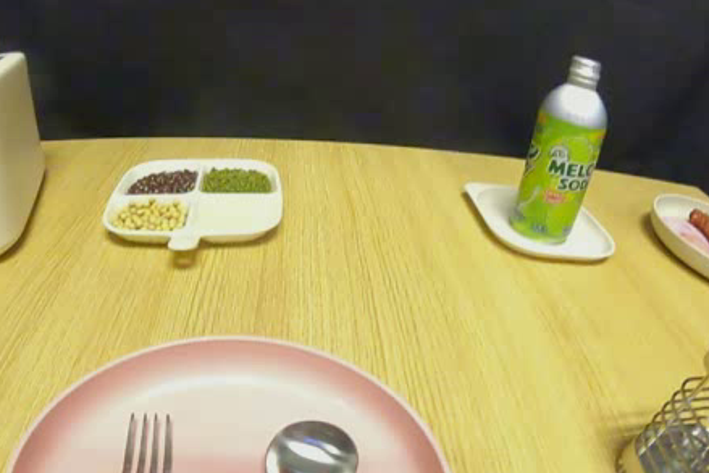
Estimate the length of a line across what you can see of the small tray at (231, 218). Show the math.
True size: about 15.6 cm
Opposite edges: (107, 205), (281, 205)
Apparent size = 281 - 107 = 174 px
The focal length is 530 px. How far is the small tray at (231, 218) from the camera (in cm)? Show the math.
Distance from the camera = focal length * true size / apparent size = 530 * 15.6 / 174 = 47.5 cm
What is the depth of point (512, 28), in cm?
57.7
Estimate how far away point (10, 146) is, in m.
0.38
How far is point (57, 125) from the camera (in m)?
0.73
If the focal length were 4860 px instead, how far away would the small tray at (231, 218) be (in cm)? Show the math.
Distance from the camera = focal length * true size / apparent size = 4860 * 15.6 / 174 = 435.7 cm
